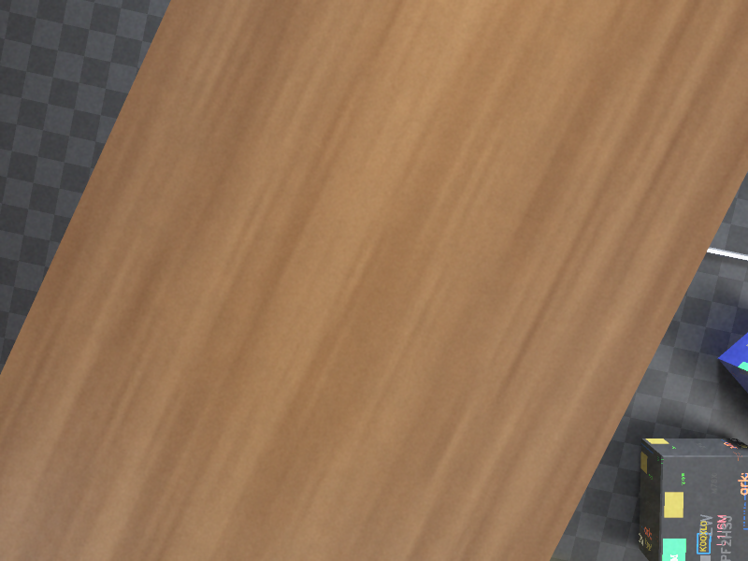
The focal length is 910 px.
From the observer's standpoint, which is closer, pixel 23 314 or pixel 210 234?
pixel 210 234

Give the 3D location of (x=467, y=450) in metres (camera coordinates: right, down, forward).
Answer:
(0.025, 0.046, 0.249)

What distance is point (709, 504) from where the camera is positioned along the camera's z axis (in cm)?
48.9

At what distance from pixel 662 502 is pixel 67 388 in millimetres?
351

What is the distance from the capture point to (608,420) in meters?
0.248

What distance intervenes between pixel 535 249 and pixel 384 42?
68 mm

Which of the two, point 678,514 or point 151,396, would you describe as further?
point 678,514

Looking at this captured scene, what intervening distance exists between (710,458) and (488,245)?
30.4cm

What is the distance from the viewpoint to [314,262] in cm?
24.5

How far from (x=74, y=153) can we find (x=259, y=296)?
0.308 m

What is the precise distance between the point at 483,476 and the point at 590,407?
1.36 inches

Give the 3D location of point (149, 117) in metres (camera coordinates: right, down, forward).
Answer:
(-0.060, -0.043, 0.241)

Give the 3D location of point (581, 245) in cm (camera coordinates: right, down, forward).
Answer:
(5.6, -0.9, 24.4)

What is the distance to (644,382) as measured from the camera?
522 millimetres

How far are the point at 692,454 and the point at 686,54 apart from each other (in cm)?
30.4

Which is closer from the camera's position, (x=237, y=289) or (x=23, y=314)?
(x=237, y=289)

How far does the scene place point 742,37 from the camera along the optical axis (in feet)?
0.789

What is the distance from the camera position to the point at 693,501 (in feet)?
1.605

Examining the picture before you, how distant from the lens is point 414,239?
244 millimetres

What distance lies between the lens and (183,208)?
0.798 ft

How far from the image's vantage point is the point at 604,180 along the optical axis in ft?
0.798
